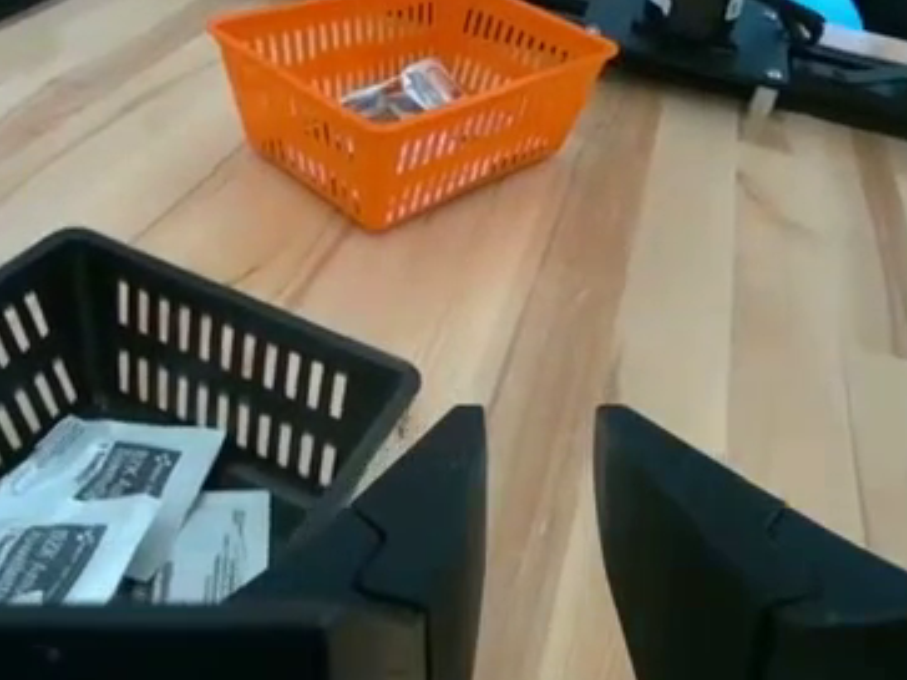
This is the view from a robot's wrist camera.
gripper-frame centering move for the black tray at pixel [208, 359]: 3.3 in left and 1.4 in down
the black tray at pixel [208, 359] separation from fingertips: 5.7 in
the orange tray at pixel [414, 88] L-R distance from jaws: 1.5 in left
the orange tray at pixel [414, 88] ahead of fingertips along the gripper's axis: 12.1 in
